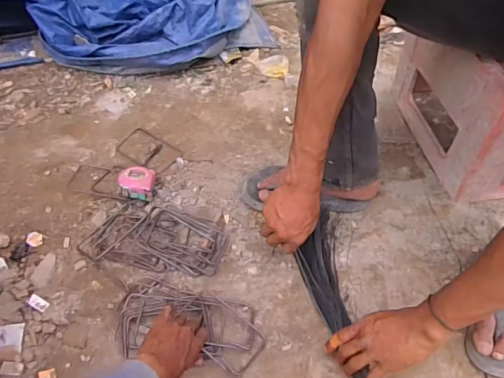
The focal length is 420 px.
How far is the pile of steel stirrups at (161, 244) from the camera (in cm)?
86.7
